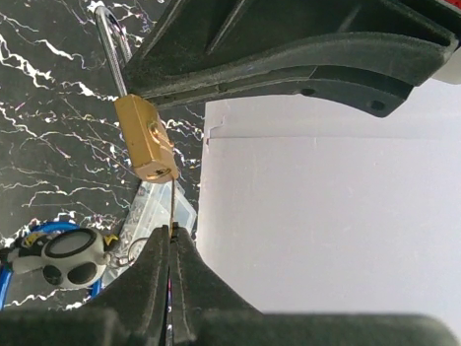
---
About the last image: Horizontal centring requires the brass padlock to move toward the right.
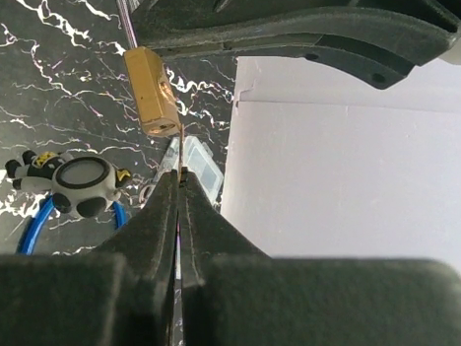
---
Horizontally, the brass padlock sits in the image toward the left.
